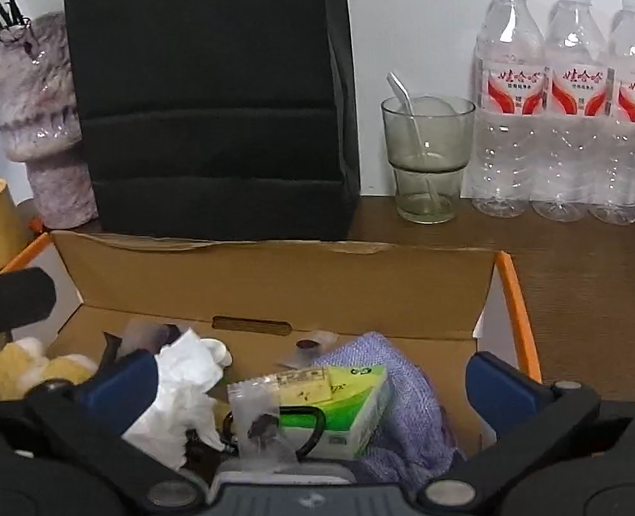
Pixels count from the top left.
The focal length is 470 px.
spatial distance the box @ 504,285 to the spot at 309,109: 20.2 centimetres
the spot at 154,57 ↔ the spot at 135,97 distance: 4.2 centimetres
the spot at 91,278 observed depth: 34.4 centimetres
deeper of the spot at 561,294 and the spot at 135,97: The spot at 135,97
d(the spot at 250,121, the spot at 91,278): 18.0 centimetres
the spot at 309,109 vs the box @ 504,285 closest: The box @ 504,285
